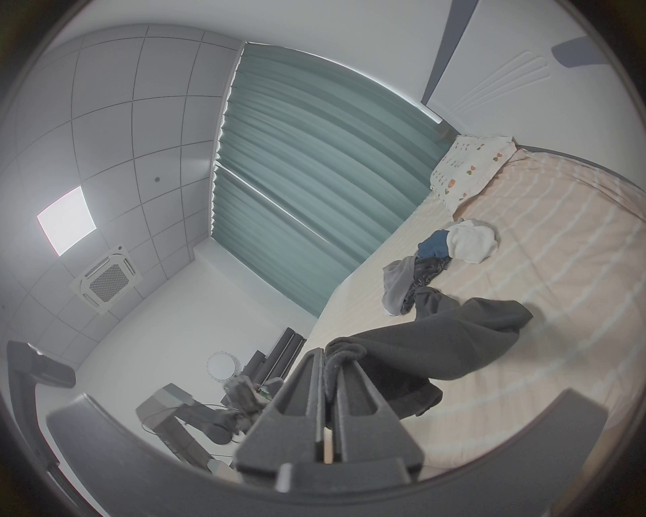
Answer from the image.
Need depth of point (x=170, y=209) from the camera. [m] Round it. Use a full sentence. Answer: The distance between the camera and point (x=170, y=209) comes out to 1.9 meters.
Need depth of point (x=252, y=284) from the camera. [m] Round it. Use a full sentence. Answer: The distance between the camera and point (x=252, y=284) comes out to 3.1 meters.
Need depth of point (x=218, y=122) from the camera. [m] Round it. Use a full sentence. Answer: The distance between the camera and point (x=218, y=122) comes out to 1.7 meters.
